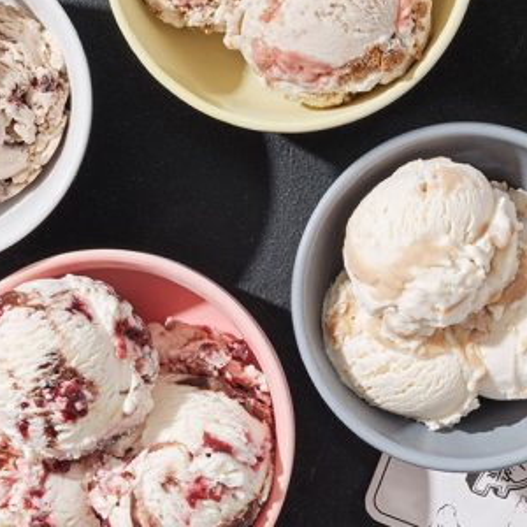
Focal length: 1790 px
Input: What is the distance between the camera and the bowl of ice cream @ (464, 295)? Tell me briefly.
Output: The bowl of ice cream @ (464, 295) is at a depth of 594 millimeters.
